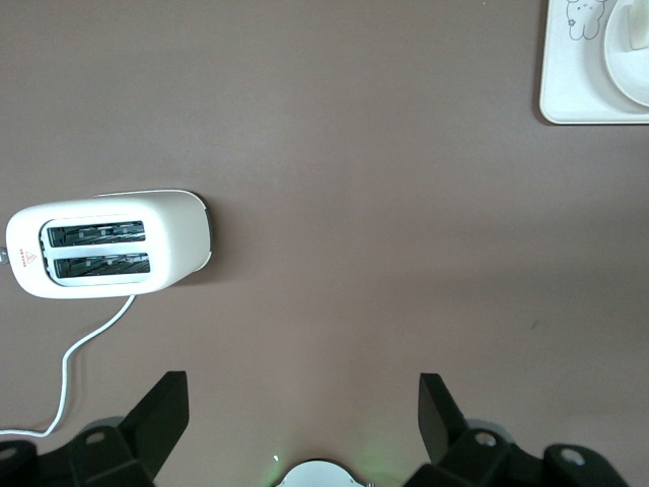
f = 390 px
What's the depth to the surface at (303, 155)? 620 millimetres.
What's the depth to the surface at (411, 430)? 697 millimetres.
What's the depth to the surface at (146, 266)? 522 millimetres.
What's the depth to the surface at (448, 110)? 601 millimetres.
What's the depth to the surface at (216, 406)? 701 millimetres.
What's the depth to the surface at (523, 147)? 608 millimetres.
What's the spatial distance between the surface at (448, 110) and the surface at (146, 266)? 495 millimetres.
